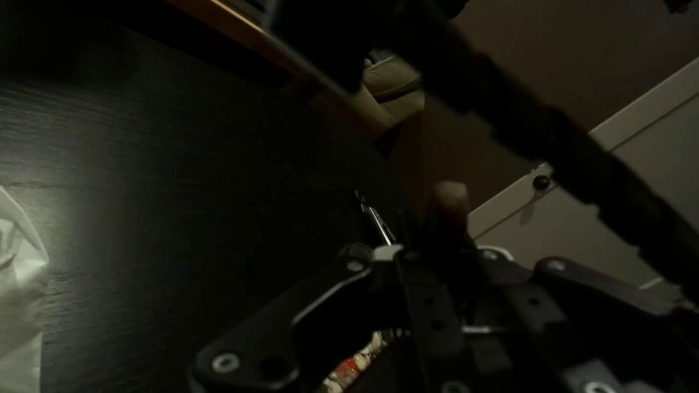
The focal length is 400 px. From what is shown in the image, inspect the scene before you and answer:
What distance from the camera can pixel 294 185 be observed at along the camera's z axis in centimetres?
46.9

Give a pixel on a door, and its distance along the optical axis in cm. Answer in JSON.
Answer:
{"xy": [573, 234], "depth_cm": 183.4}

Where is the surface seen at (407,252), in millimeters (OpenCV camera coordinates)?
(18, 18, 130)

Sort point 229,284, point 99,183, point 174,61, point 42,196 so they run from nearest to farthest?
point 42,196, point 99,183, point 229,284, point 174,61

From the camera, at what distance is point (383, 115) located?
1.84 m

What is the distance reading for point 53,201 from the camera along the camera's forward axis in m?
0.24

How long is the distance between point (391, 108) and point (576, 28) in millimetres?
958

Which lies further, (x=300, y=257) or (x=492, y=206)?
(x=492, y=206)

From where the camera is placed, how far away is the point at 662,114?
1711 mm

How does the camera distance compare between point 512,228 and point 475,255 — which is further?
point 512,228

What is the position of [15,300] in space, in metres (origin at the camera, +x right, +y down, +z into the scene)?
(-0.162, 0.049, 0.192)

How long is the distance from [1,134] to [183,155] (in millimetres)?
128

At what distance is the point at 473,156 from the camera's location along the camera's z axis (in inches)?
84.83

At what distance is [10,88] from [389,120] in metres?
1.68

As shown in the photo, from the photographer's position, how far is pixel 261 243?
36.0cm

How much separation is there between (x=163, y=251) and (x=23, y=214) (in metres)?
0.08

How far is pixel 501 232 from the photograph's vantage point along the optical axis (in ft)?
6.57

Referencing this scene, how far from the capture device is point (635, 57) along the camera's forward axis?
1.77 m
